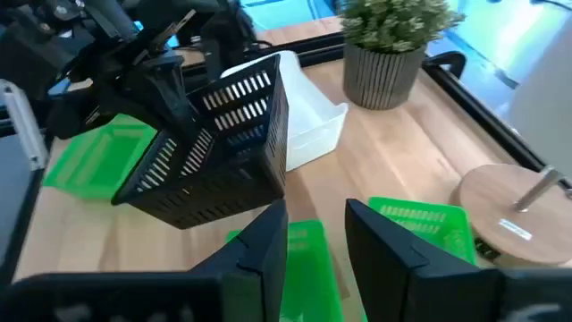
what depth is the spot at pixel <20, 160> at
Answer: 49.9 cm
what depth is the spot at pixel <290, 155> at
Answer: 42.5 cm
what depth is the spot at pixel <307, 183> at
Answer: 43.9 cm
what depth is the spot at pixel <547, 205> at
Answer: 36.2 cm
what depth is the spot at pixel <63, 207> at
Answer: 43.3 cm
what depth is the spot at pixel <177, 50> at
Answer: 68.7 cm
